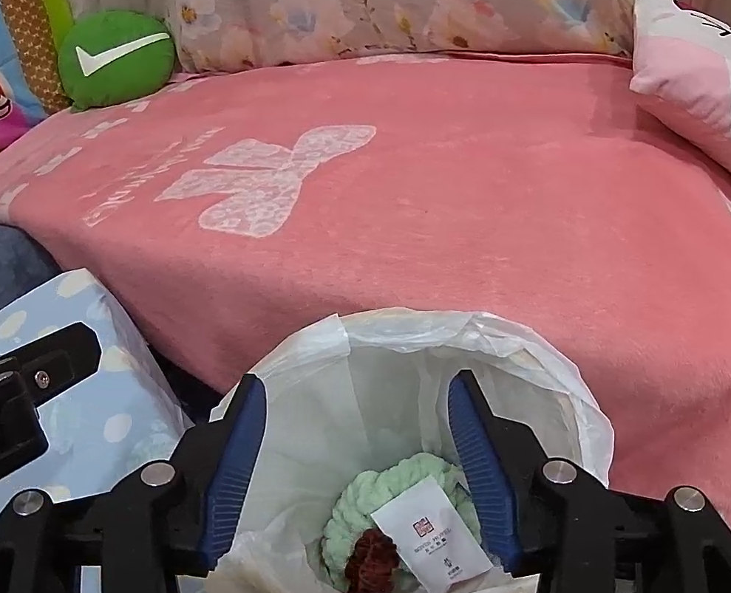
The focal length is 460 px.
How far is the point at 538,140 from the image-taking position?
50.6cm

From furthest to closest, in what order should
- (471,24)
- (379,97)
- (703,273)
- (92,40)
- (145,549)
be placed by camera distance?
1. (92,40)
2. (471,24)
3. (379,97)
4. (703,273)
5. (145,549)

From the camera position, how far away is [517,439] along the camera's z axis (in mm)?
96

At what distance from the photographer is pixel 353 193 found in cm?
47.9

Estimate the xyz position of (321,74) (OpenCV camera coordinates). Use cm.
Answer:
(-9.0, -45.7, 86.4)

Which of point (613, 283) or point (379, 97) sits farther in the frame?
point (379, 97)

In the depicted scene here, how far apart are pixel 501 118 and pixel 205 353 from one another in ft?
1.620

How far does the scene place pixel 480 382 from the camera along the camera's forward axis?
0.357m

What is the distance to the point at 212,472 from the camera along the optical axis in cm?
8.5

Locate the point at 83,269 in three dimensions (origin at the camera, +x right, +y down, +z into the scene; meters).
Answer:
(-0.387, -0.033, 0.543)

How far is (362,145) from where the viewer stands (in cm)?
56.6

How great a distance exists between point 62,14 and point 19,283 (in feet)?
2.773

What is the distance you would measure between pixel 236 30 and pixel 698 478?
1.233m

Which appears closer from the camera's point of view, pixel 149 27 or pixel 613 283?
pixel 613 283

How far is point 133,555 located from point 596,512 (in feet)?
0.268

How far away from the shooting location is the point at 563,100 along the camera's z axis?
596mm

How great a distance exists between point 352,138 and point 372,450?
1.290ft

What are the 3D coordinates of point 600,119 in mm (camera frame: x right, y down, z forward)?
(324, -238, 535)

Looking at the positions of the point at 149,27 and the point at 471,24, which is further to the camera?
the point at 149,27

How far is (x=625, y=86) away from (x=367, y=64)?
1.678ft

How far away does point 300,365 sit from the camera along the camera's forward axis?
13.63 inches

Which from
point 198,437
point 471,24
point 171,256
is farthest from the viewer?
point 471,24

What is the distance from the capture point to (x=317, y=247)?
419 mm
